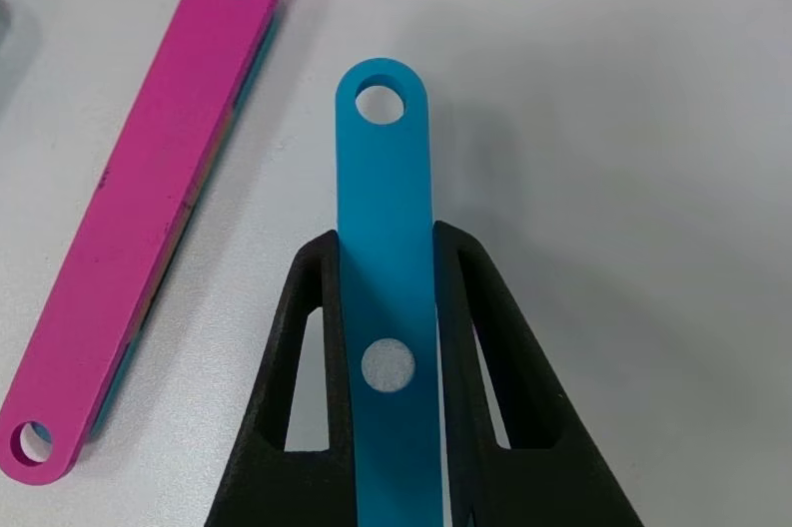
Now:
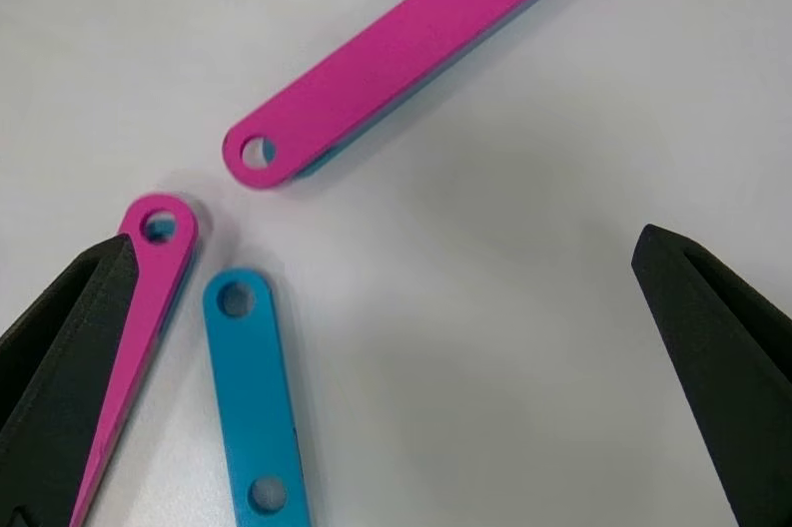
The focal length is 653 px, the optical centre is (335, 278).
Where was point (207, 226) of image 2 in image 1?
out of view
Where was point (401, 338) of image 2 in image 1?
[514, 134]
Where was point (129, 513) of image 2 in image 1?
[184, 310]
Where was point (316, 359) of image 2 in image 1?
hidden
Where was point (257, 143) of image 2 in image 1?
out of view
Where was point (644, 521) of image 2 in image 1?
[788, 366]
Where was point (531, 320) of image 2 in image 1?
[674, 123]
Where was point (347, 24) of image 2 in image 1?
out of view
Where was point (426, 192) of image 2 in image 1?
out of view
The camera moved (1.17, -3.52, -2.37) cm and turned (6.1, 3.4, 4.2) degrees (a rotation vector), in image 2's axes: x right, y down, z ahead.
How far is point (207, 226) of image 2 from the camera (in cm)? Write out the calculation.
Match in image 1: out of view, so can't triangulate
Depth ≈ 18.0 cm
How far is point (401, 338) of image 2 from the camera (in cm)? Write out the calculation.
Match in image 1: (514, 134)
Lens distortion: small
Without the rotation = (514, 134) rotated by (-6.1, -3.4, -4.2) degrees = (462, 196)
Shift in y = 196 - 338 = -142 px
Pixels from centre = 196 - 278 = -82 px
Depth = (focal length · move down - pixels from centre · move ahead) / shift = (653 · (-3.52) - (-82) · (-2.37)) / (-142) = (-2298.56 - 194.34) / (-142) = -2492.9 / (-142) = 17.6 cm
